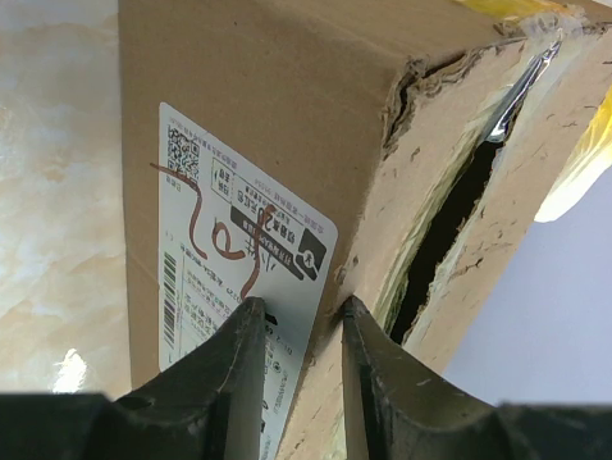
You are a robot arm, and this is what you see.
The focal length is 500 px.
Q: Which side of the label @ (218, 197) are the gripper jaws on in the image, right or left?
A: right
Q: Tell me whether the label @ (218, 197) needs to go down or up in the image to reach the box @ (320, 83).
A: up
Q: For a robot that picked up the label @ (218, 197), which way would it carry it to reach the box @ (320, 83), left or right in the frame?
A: right
